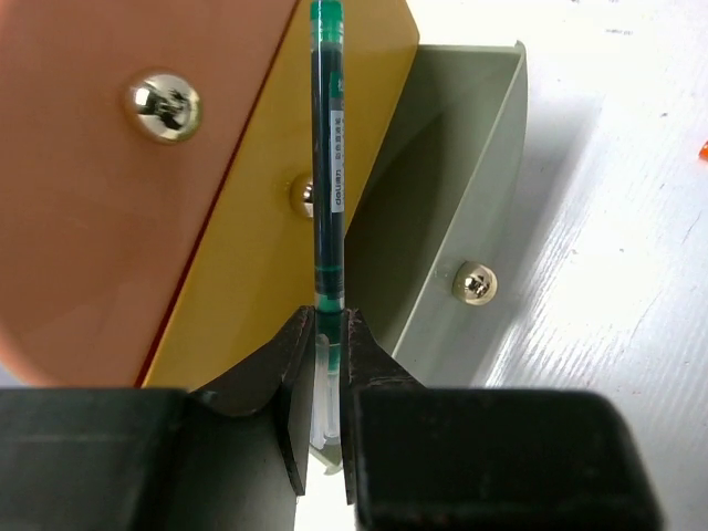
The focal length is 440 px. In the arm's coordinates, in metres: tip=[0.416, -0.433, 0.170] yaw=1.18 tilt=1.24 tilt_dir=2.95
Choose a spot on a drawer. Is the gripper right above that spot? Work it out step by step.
Drawer: at (104, 207)
Going straight down, the gripper lands at: (410, 343)
Offset right in the image ≈ -0.044 m
Offset up in the image ≈ 0.028 m
Image right, in the arm's axes = (cos(yaw), sin(yaw)) = (cos(1.18), sin(1.18)) = (0.381, 0.925)
Image up, in the arm's axes = (-sin(yaw), cos(yaw)) = (-0.925, 0.381)
Move = offset right × image right + offset up × image up = -0.044 × (0.381, 0.925) + 0.028 × (-0.925, 0.381) = (-0.043, -0.030) m
Target = tip + move = (0.416, -0.433) + (-0.043, -0.030) = (0.373, -0.463) m
Length of the move = √((-0.043)² + (-0.030)²) = 0.052 m
Lined up (within 0.02 m)? 0.052 ≥ 0.02, so no
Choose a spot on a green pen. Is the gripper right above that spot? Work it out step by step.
Green pen: at (328, 77)
Going straight down, the gripper lands at: (410, 343)
Offset right in the image ≈ 0.024 m (measured in the arm's xy plane; from this camera angle, the point appears left of the landing spot)
Offset up in the image ≈ 0.059 m
Image right, in the arm's axes = (cos(yaw), sin(yaw)) = (cos(1.18), sin(1.18)) = (0.381, 0.925)
Image up, in the arm's axes = (-sin(yaw), cos(yaw)) = (-0.925, 0.381)
Move = offset right × image right + offset up × image up = 0.024 × (0.381, 0.925) + 0.059 × (-0.925, 0.381) = (-0.045, 0.045) m
Target = tip + move = (0.416, -0.433) + (-0.045, 0.045) = (0.371, -0.388) m
Length of the move = √((-0.045)² + 0.045²) = 0.064 m
Lined up (within 0.02 m)? 0.064 ≥ 0.02, so no
